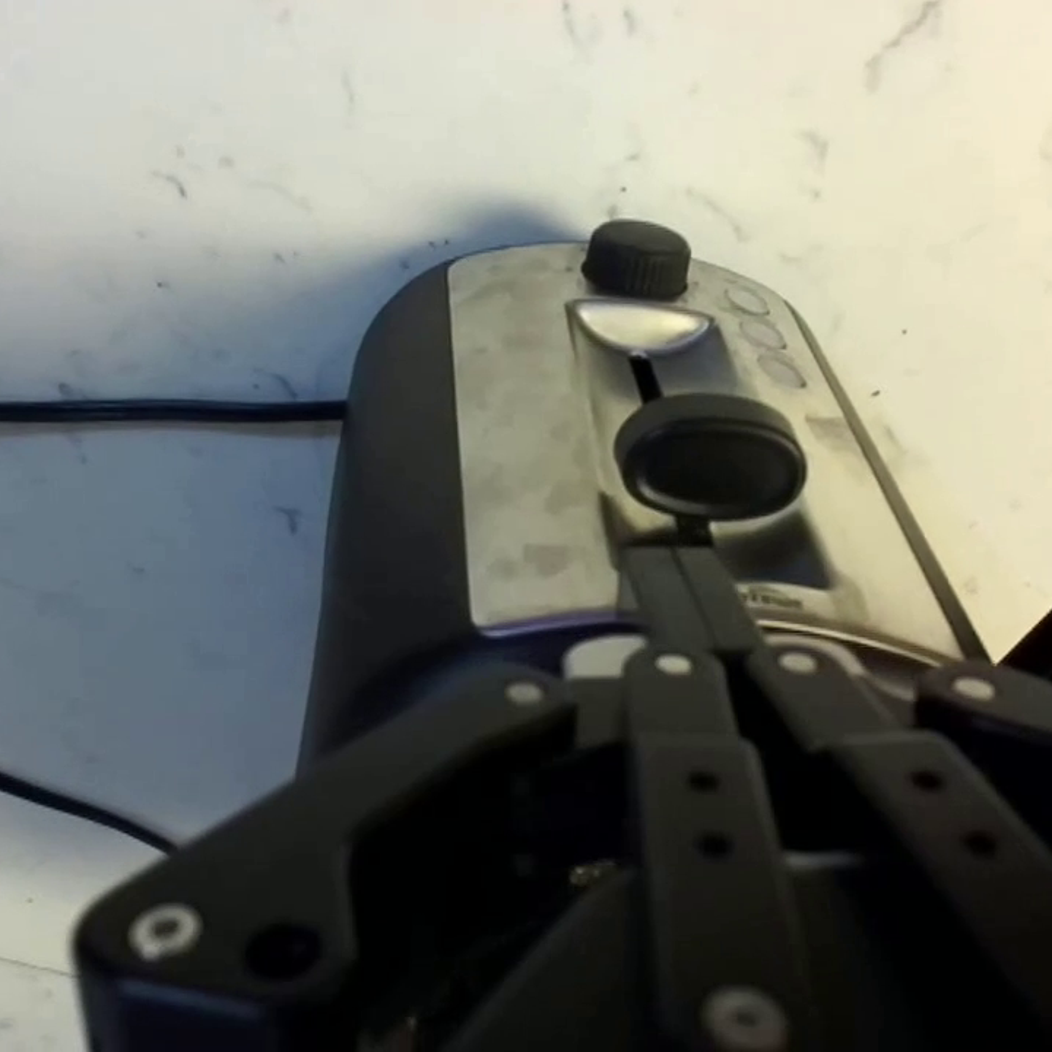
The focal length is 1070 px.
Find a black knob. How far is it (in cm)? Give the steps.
Location: (639, 250)
Endpoints: (587, 251), (687, 267)
Apparent size = √((687 - 587)² + (267 - 251)²) = 101 px
True size ≈ 2.6 cm
Distance from the camera = focal length · true size / apparent size = 1070 · 2.6 / 101 = 27.5 cm
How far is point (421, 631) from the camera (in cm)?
18.7
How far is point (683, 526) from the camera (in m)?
0.201
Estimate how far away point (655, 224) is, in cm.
29.1
